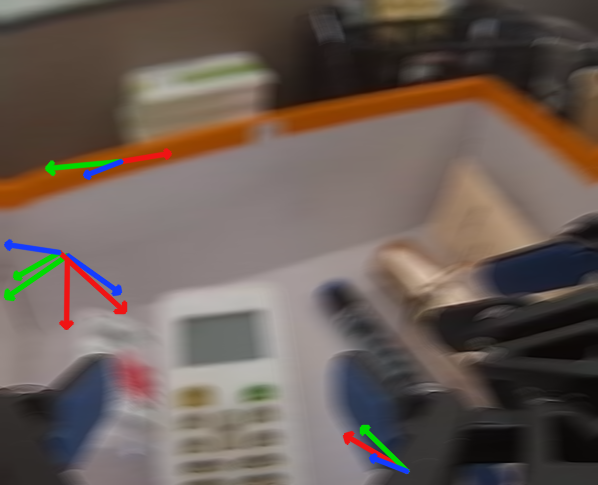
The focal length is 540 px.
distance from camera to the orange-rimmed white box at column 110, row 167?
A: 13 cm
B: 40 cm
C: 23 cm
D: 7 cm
C: 23 cm
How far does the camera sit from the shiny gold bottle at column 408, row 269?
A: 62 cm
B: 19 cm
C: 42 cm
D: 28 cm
D: 28 cm
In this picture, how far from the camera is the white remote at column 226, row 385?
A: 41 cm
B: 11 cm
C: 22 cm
C: 22 cm
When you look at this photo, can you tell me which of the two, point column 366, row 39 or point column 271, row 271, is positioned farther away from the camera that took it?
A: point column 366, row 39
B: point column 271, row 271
A: point column 366, row 39
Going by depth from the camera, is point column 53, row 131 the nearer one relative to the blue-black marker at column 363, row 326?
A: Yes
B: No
B: No
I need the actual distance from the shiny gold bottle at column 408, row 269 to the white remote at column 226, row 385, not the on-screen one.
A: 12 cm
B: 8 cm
A: 12 cm
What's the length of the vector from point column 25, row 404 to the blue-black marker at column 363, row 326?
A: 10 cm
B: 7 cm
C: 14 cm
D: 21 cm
D: 21 cm
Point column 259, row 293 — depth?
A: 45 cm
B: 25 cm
B: 25 cm
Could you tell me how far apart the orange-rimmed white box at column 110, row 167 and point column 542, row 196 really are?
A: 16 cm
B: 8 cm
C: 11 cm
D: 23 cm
D: 23 cm
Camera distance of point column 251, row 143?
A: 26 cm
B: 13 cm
A: 26 cm
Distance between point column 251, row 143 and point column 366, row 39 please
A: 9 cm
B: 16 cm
B: 16 cm
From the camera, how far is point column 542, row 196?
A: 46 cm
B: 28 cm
B: 28 cm
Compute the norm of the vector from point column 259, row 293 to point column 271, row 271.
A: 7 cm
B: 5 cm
A: 7 cm
